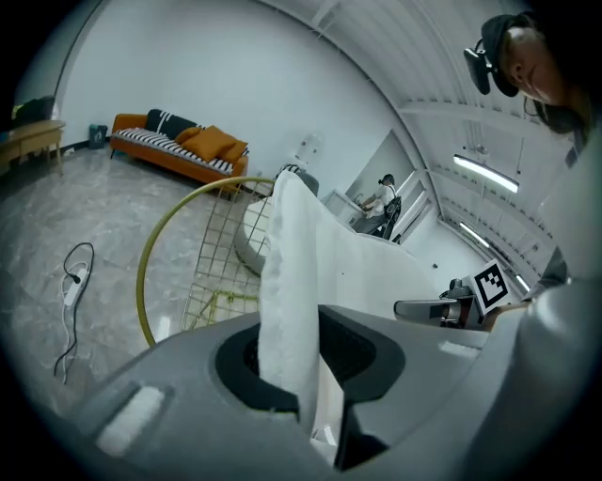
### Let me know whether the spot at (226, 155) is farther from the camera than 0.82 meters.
Yes.

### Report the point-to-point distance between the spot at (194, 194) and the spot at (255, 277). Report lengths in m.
Around 0.87 meters.

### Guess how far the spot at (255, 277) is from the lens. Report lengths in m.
Around 1.01 meters.

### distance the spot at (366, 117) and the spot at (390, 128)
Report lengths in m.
Around 0.62 meters.

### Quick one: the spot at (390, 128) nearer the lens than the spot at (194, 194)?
No.

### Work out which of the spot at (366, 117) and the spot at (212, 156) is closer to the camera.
The spot at (212, 156).

